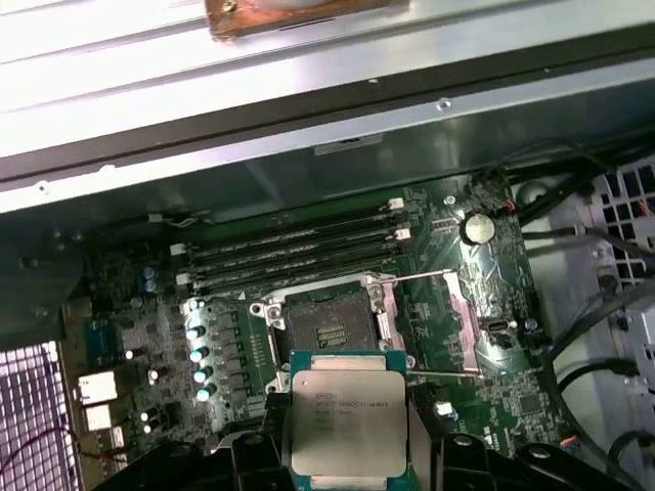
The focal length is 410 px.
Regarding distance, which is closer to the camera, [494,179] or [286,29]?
[494,179]

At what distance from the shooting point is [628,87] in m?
0.14

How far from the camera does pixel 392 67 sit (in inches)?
12.04

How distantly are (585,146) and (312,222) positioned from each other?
0.20m

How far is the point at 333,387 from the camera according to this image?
0.15 m

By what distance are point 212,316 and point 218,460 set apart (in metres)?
0.18

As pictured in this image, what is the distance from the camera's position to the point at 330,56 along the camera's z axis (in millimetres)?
308

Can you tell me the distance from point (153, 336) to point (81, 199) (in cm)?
16.2

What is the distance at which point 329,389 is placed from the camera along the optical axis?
0.15 metres

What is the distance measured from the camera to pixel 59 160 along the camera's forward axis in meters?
0.14

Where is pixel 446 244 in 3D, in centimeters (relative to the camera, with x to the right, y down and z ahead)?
(8.4, -0.3, 28.0)

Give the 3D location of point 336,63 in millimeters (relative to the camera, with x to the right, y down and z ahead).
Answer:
(8, -141, 308)

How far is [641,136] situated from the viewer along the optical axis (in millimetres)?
260

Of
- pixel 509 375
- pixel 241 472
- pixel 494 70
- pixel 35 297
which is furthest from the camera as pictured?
pixel 509 375

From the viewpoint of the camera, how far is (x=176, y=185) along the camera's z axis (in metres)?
0.19

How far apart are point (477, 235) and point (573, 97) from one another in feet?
0.47

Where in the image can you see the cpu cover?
(466,323)

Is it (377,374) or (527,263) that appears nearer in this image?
(377,374)
